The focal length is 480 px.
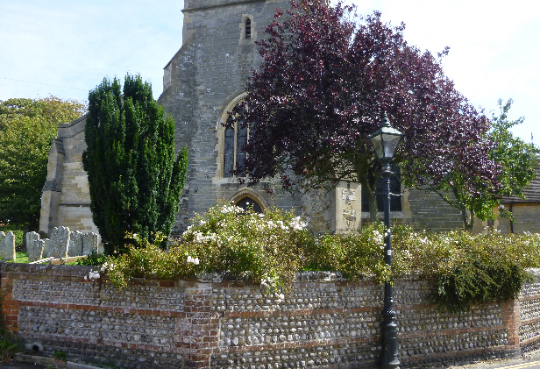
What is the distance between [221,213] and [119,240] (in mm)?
1955

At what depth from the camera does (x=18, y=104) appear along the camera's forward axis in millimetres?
38055

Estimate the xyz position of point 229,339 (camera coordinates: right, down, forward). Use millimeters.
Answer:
(-611, 2319, 7125)

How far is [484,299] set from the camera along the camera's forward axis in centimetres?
907

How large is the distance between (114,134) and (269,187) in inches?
307

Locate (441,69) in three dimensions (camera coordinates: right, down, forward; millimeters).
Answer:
(4304, -2890, 12090)

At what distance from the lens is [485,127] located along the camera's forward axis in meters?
12.3

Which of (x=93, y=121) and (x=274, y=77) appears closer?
(x=93, y=121)

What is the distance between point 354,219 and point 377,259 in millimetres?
7003

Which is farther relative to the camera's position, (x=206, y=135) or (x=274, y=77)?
(x=206, y=135)

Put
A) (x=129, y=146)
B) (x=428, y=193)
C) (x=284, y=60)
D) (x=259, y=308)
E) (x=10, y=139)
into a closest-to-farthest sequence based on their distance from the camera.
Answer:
(x=259, y=308), (x=129, y=146), (x=284, y=60), (x=428, y=193), (x=10, y=139)

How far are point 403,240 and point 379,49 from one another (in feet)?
15.2

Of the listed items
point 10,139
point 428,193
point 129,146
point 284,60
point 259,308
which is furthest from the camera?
point 10,139

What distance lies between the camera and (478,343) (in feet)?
30.8

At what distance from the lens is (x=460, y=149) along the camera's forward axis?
1133 cm

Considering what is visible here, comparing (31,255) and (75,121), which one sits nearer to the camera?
(31,255)

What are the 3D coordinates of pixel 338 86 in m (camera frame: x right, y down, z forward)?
(1.55, -2.22, 10.80)

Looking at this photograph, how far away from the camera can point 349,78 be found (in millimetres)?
11121

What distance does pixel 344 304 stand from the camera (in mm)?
8169

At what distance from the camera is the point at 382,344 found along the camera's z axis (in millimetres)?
8262

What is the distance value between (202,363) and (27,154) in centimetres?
2431

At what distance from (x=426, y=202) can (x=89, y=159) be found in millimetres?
12510

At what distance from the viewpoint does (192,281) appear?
6.97 metres
